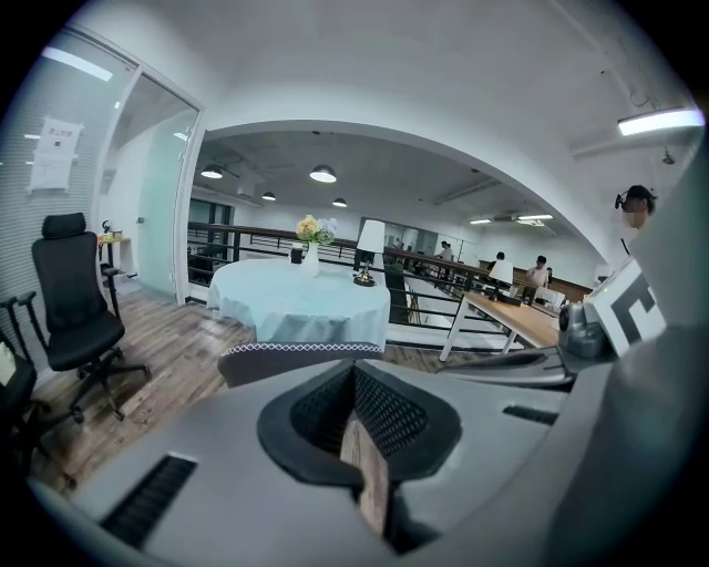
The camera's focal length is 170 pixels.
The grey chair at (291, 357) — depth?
Around 254 mm.

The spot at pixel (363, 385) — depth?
Around 95 mm.

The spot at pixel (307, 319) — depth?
Around 521 mm.

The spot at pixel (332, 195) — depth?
Around 5566 mm.

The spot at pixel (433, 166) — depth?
Around 3677 mm.

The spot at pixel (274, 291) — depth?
Around 624 mm.

